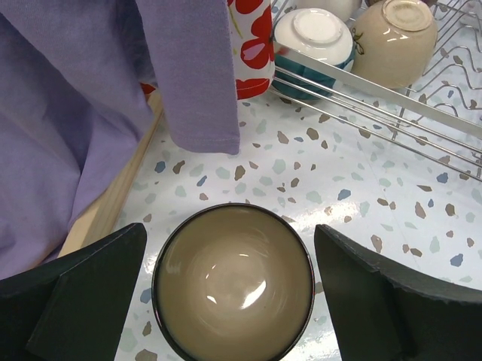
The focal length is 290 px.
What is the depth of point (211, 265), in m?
0.26
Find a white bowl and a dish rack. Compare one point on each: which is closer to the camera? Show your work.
White bowl: pixel (312, 31), depth ~ 32.7 cm
Dish rack: pixel (437, 116), depth ~ 28.6 cm
Comparison: 28.6 < 32.7
Closer to the camera: dish rack
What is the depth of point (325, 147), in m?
0.38
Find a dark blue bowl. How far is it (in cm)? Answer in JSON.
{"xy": [287, 64], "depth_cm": 33.9}
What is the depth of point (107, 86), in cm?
19.0
